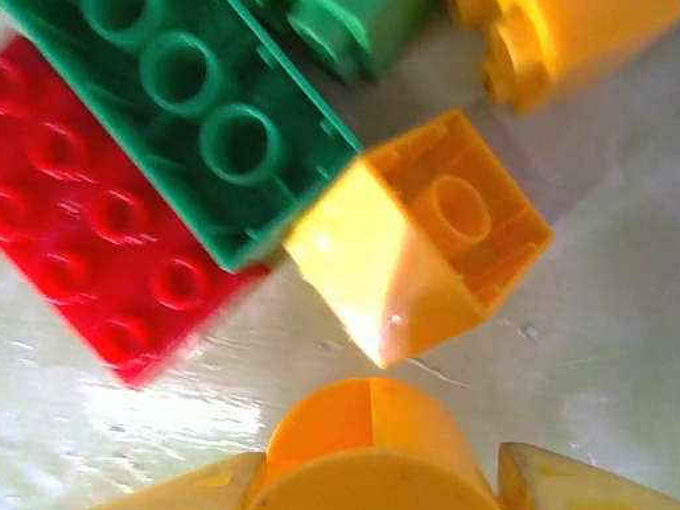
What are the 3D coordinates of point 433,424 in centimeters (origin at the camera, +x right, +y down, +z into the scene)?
(1.4, 2.6, 7.6)

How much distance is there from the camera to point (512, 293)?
0.106 meters

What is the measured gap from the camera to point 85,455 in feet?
0.400

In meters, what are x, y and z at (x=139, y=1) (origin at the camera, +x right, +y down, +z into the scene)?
(-0.036, -0.045, 0.095)

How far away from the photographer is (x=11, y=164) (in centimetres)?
9.7

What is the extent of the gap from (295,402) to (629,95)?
95 mm

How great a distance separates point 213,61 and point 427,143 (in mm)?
39

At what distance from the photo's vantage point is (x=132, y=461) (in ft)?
0.394

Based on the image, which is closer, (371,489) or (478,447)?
(371,489)

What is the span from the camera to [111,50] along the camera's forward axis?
0.319ft

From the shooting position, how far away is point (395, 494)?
0.195 ft

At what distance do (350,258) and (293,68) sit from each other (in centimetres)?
3.3

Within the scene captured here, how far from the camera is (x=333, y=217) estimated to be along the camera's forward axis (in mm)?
85

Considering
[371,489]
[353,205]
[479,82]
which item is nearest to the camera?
[371,489]

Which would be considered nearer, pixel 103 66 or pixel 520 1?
pixel 520 1

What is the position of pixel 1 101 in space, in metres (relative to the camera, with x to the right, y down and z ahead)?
(-0.061, -0.028, 0.097)

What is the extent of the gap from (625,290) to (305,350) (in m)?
0.069

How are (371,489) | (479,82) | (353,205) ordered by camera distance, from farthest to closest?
(479,82) > (353,205) > (371,489)

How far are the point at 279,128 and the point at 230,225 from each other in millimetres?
19

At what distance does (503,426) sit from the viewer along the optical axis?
0.108 metres

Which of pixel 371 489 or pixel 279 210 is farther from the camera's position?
pixel 279 210

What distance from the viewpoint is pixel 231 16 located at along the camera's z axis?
0.091 metres

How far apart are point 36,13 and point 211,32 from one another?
0.107 feet
